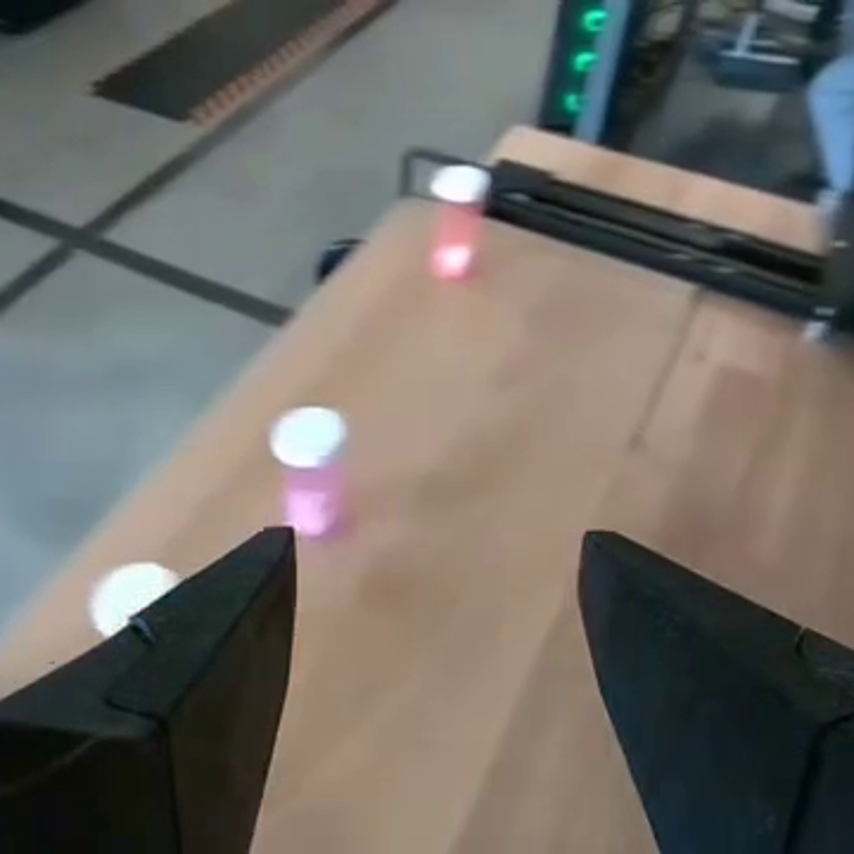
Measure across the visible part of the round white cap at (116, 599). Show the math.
Actual span ≈ 2.7 cm
Edge pixels: (92, 619), (159, 566)
Apparent span = √((159 - 92)² + (619 - 566)²) = 85 px
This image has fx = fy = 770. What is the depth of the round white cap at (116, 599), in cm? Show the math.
Depth = focal length · actual span / apparent span = 770 · 2.7 / 85 = 24.5 cm
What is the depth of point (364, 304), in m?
0.444
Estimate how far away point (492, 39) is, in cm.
294.3
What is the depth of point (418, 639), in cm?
31.3
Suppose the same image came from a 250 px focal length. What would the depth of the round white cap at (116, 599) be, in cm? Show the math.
Depth = focal length · actual span / apparent span = 250 · 2.7 / 85 = 7.9 cm
